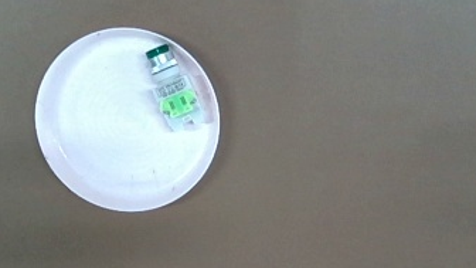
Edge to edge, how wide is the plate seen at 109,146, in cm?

18.4 centimeters

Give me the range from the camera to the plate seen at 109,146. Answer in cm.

56.5 centimeters

